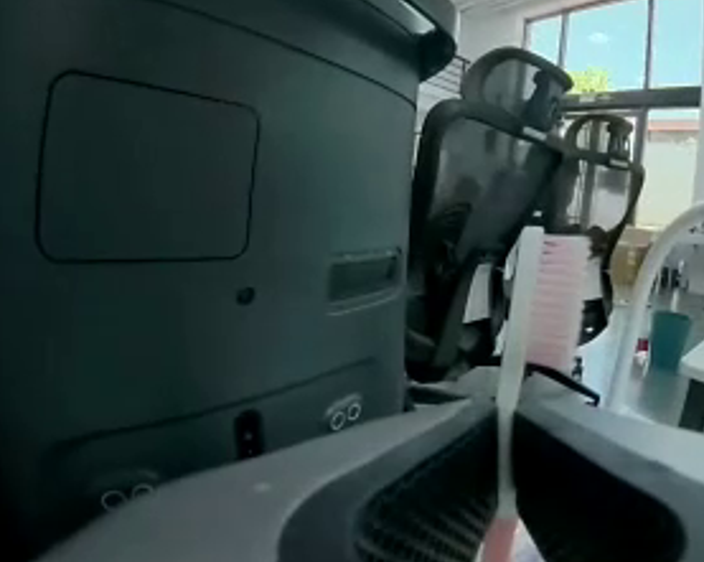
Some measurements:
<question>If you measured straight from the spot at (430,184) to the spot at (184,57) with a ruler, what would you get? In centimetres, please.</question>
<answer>around 58.5 centimetres</answer>
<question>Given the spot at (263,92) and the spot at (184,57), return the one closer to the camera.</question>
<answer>the spot at (184,57)</answer>
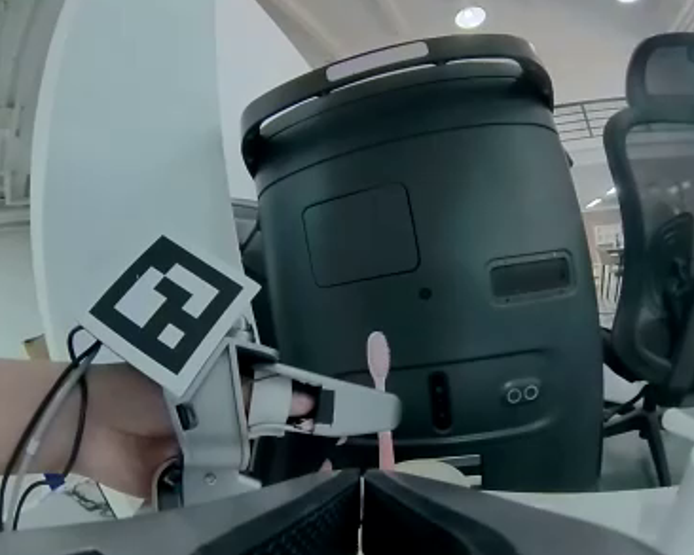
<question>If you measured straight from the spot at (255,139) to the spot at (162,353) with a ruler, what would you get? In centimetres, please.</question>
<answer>around 40.5 centimetres</answer>
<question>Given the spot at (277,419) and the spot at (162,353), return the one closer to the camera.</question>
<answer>the spot at (162,353)</answer>
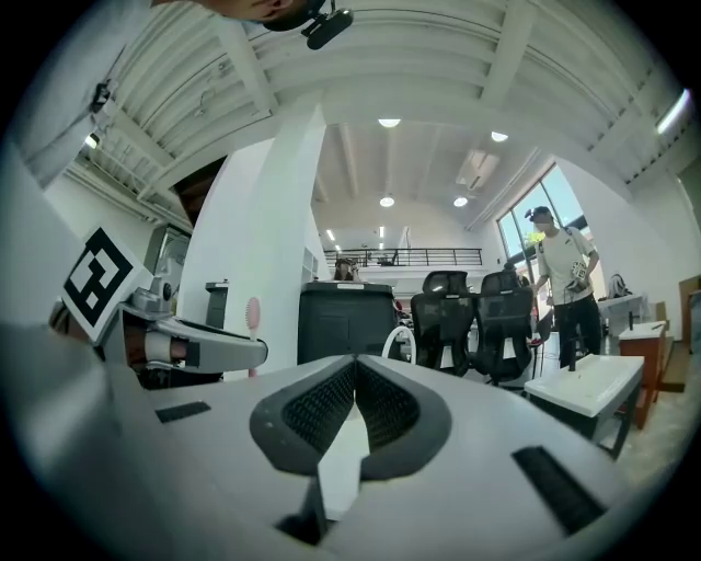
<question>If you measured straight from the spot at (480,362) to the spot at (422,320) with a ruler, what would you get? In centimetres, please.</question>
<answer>around 63.5 centimetres</answer>
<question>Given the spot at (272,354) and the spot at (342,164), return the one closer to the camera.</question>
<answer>the spot at (272,354)</answer>
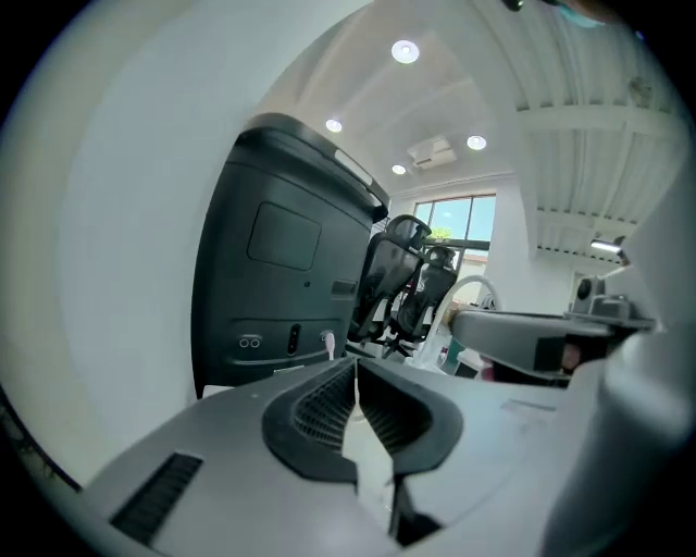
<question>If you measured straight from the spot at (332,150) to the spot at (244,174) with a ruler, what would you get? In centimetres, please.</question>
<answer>around 18.7 centimetres</answer>
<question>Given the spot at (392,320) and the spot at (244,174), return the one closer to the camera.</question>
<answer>the spot at (244,174)</answer>
